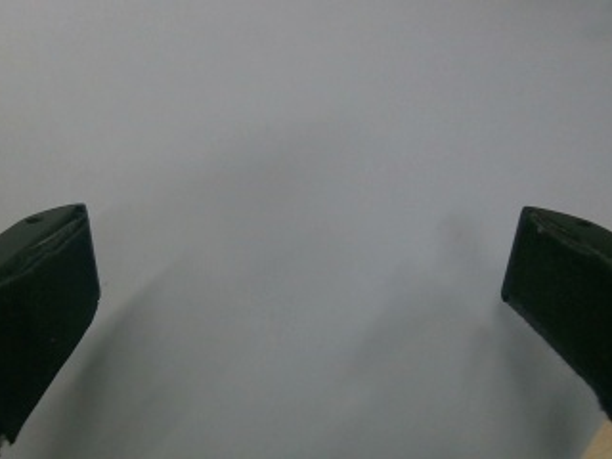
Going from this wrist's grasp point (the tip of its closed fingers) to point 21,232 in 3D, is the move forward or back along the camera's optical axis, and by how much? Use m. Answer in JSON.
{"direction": "back", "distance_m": 0.035}

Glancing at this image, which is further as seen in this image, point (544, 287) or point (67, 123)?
point (67, 123)

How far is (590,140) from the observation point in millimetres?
142

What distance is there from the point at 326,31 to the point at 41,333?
0.149 m

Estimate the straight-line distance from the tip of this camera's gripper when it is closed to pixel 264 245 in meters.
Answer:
0.014

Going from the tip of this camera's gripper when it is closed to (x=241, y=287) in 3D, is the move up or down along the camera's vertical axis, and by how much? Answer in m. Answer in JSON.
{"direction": "down", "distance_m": 0.020}

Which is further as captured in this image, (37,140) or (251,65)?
(251,65)

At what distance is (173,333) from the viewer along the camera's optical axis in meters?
0.100

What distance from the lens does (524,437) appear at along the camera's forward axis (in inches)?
3.70

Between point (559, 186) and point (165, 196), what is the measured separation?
119 millimetres

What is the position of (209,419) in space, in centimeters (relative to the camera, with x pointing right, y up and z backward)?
(-2.2, -4.2, -9.1)

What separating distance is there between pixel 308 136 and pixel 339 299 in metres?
0.057

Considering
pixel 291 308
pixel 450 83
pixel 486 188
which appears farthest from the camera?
pixel 450 83

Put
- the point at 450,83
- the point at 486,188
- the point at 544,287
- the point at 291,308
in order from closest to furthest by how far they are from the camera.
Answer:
the point at 544,287, the point at 291,308, the point at 486,188, the point at 450,83

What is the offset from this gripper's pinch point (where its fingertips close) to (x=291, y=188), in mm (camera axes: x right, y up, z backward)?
(-1, 8, -18)

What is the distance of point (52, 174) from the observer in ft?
0.407

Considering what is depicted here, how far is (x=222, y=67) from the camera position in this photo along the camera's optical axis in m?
0.154

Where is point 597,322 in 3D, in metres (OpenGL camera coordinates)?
(0.047, -0.015, -0.071)

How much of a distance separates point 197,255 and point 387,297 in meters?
0.052

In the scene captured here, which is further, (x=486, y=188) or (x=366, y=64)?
(x=366, y=64)

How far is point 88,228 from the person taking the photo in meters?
0.082

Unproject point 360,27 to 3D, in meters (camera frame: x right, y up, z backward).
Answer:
(0.022, 0.081, -0.169)

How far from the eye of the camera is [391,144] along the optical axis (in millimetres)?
137

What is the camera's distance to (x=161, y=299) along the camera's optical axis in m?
0.105

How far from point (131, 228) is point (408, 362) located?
0.082 m

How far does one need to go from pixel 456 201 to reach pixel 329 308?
0.169 feet

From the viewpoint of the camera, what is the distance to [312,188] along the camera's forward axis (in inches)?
4.97
